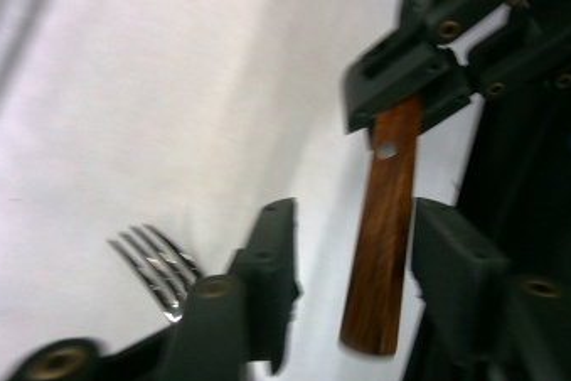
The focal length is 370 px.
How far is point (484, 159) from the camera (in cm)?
19.9
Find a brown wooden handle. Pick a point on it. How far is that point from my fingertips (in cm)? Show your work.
Where the fingertips would meet: at (355, 226), depth ≈ 11.4 cm
Brown wooden handle: at (393, 149), depth ≈ 10.4 cm
Forward = object depth - fingertip depth = 10.4 - 11.4 = -1.0 cm
Right of the fingertips ≈ 1.0 cm
Down from the fingertips ≈ -2.3 cm
Total distance = sqrt(forward^2 + right^2 + down^2) = sqrt((-1.0)^2 + 1.0^2 + (-2.3)^2) = 2.7 cm
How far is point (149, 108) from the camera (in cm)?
17.5
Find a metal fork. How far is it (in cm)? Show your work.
Location: (165, 267)
Edge pixels: (144, 280), (183, 250)
Span in pixels = sqrt((183 - 144)^2 + (280 - 250)^2) = 49 px
Actual span ≈ 2.2 cm
Depth = focal length * actual span / span in pixels = 370 * 2.2 / 49 = 16.6 cm
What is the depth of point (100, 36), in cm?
17.4
